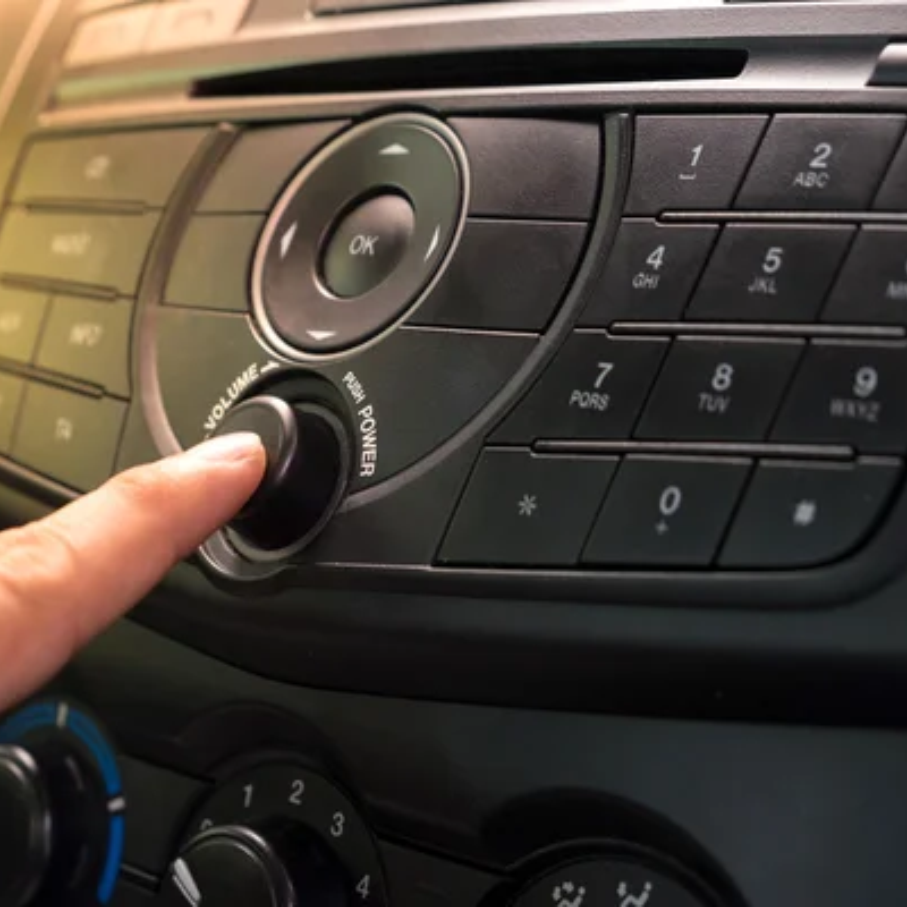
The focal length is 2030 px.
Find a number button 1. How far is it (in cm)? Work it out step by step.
Pixel: (690, 162)
Opposite edges: (626, 198), (767, 121)
Size in pixels = sqrt((767 - 626)^2 + (198 - 121)^2) = 161 px
True size: about 2.5 cm
Distance from the camera = focal length * true size / size in pixels = 2030 * 2.5 / 161 = 31.5 cm
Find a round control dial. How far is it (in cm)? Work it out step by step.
Pixel: (359, 236)
Opposite edges: (275, 348), (443, 125)
Size in pixels = sqrt((443 - 275)^2 + (348 - 125)^2) = 279 px
True size: about 4.8 cm
Distance from the camera = focal length * true size / size in pixels = 2030 * 4.8 / 279 = 34.9 cm
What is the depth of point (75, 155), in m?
0.400
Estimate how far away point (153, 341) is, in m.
0.364
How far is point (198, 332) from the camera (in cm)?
35.8
